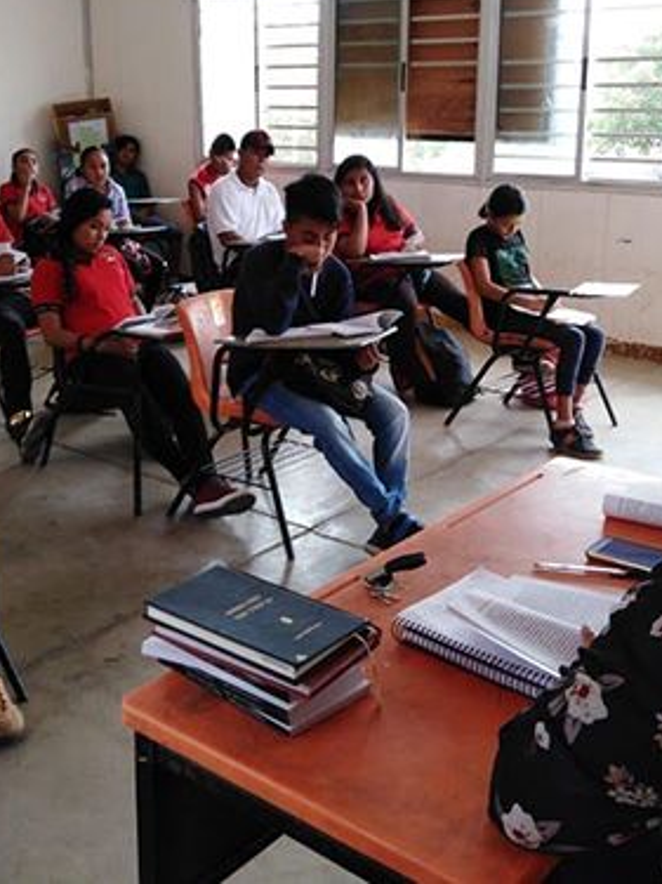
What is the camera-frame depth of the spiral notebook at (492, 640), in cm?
139.5
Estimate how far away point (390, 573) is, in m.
1.60
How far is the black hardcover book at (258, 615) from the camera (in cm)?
129.7
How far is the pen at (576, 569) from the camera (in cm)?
164.9
